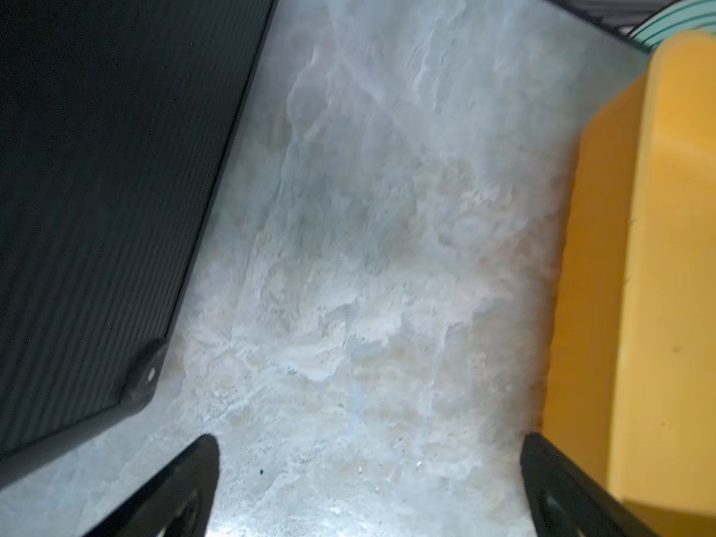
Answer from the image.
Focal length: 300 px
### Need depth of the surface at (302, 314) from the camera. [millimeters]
I'd say 198 millimeters.

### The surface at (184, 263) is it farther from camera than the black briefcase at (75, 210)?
yes

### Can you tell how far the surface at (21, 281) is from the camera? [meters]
I'd say 0.082 meters.

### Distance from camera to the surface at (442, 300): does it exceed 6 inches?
yes

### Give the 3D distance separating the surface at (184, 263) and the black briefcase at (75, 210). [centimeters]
7.7 centimeters or so.

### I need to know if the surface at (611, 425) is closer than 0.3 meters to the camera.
yes

